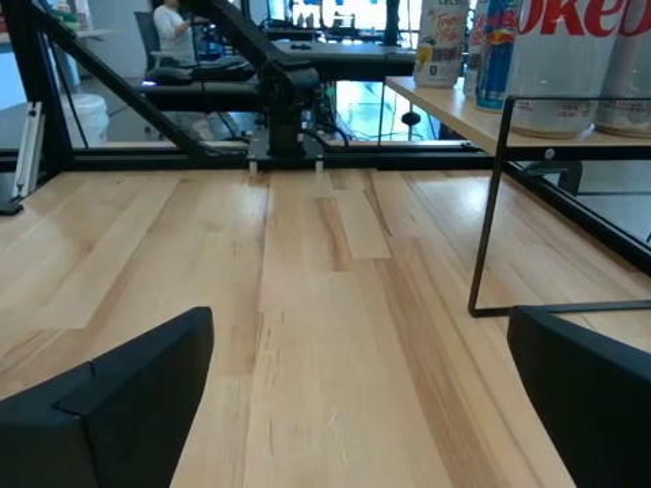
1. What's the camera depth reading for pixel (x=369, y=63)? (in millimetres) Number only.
1083
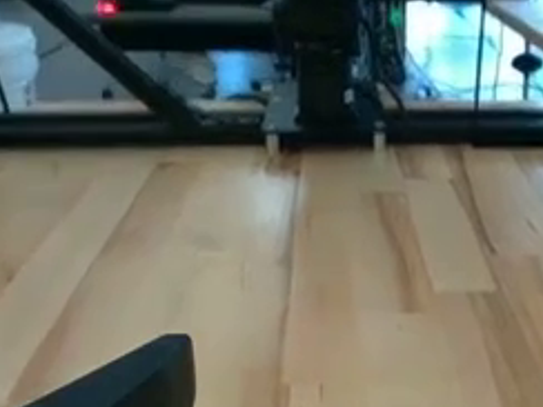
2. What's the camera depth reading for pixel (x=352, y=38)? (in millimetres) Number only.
707
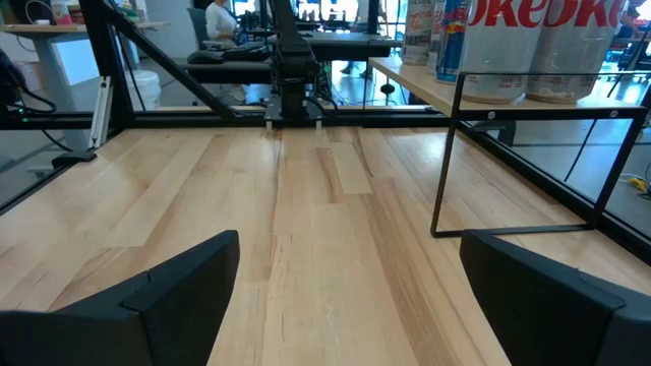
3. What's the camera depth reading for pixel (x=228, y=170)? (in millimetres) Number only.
545
